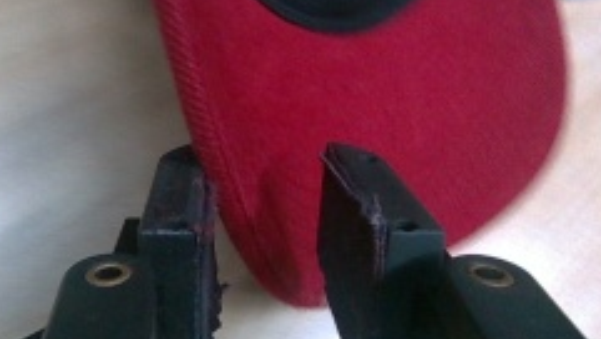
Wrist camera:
Kindly provide the distance between the red cap seen at [385, 85] and pixel [440, 235]. Give it in inches. Tell me briefly.

Somewhere around 4.6 in.

Kindly provide the distance between pixel [519, 255] and pixel [387, 275]. Give it in inches. Tell me briefly.

Somewhere around 4.9 in.

Kindly provide the distance between pixel [457, 213] and pixel [243, 205]. Give it in inches. Tell me briefly.

Somewhere around 3.7 in.

Kindly provide the distance between pixel [120, 165] and pixel [118, 71]. Give it in inches. Tell me briefly.

Somewhere around 1.3 in.

